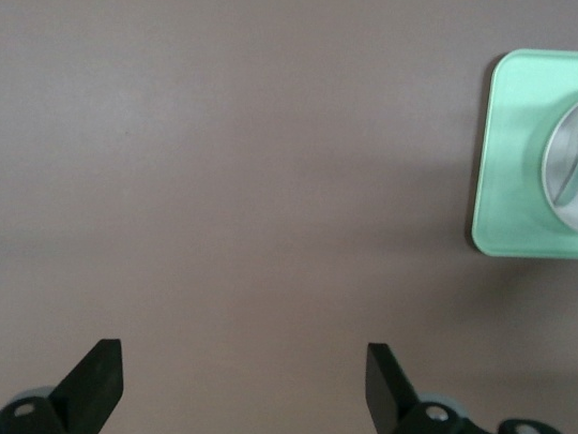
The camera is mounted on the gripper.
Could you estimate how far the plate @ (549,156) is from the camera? 54.4 centimeters
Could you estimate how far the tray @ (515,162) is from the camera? 55.6 centimeters
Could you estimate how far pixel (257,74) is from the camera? 51.7 centimeters
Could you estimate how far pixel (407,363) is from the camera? 60.9 centimeters
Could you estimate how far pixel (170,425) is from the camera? 60.6 centimeters
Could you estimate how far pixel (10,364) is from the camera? 57.2 centimeters
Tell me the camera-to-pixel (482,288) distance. 59.4 centimeters
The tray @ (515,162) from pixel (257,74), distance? 35.7 centimeters
